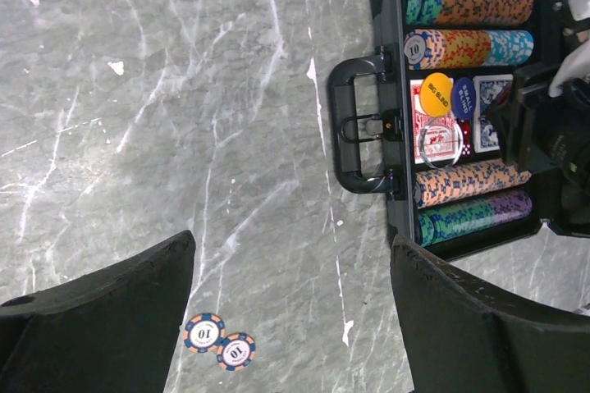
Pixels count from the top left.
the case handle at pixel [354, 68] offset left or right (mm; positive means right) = 51
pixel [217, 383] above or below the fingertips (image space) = below
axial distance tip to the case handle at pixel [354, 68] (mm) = 240
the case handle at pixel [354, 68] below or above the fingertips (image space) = above
